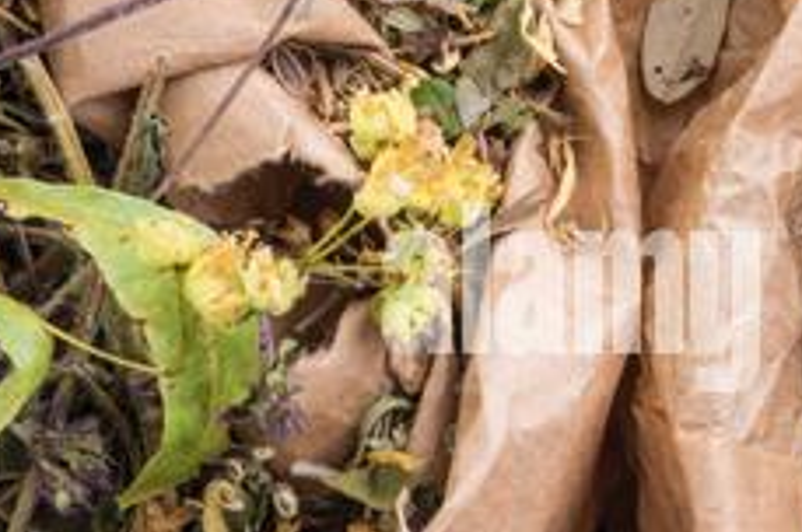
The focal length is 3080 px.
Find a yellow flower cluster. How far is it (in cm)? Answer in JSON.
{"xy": [418, 166], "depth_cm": 33.4}
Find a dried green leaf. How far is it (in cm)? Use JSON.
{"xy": [159, 313], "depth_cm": 32.3}
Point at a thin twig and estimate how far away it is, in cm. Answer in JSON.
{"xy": [89, 26], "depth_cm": 33.6}
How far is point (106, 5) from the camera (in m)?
0.345
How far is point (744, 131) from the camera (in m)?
0.359
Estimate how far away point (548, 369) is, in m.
0.350
